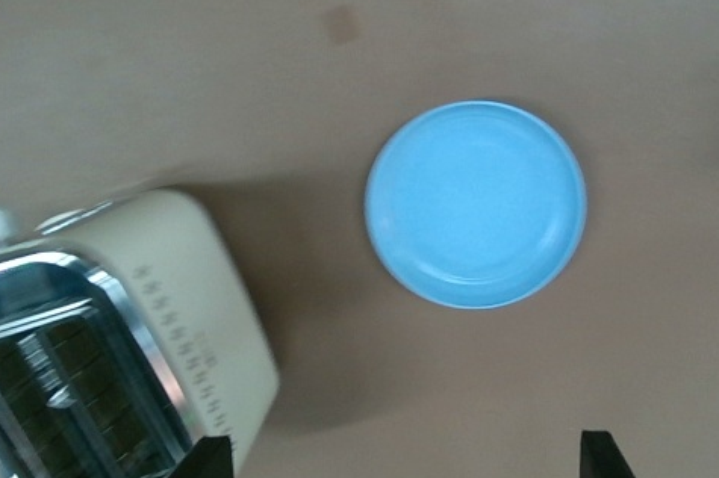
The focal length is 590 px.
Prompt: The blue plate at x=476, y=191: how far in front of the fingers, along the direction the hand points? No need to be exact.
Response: Around 40 cm.

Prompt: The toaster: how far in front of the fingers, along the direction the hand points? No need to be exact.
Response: Around 24 cm.

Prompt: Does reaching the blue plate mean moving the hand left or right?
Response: Right.

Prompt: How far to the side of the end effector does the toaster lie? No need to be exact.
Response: Left 22 cm.

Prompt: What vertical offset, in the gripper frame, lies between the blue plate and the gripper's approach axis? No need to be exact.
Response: Up 6 cm.

